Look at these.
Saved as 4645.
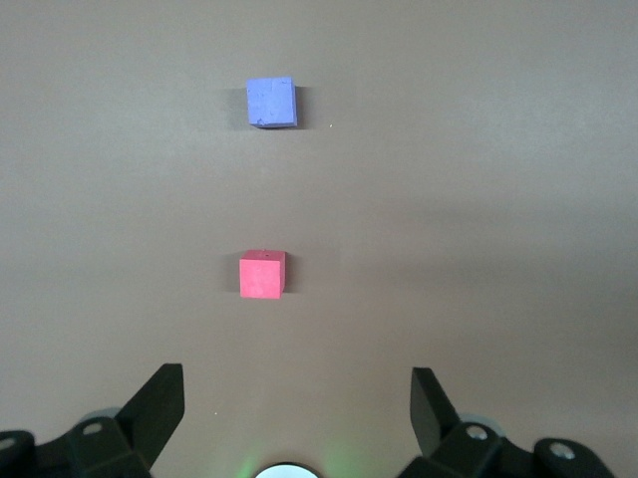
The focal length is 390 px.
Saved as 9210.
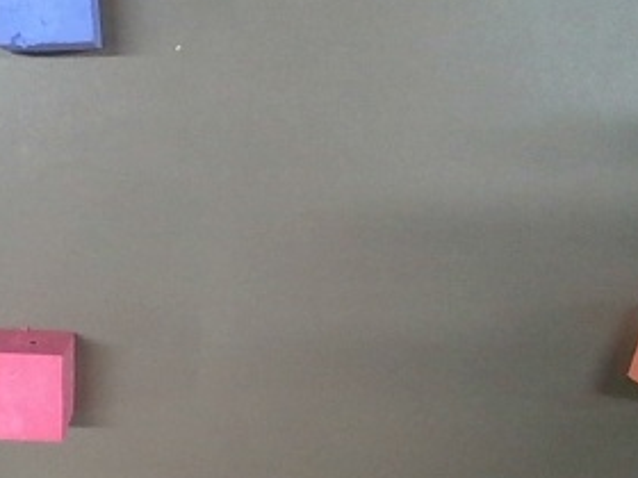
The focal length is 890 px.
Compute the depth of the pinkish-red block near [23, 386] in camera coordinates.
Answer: Around 0.537 m.
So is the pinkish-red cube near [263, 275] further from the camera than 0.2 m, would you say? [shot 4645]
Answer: Yes
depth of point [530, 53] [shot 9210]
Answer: Its depth is about 0.620 m.
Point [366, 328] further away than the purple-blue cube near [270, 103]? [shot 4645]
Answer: Yes
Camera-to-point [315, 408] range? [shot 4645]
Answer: I'd estimate 0.679 m.
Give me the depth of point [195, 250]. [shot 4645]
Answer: About 0.623 m.
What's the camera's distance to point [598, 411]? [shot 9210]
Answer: Looks like 0.665 m.
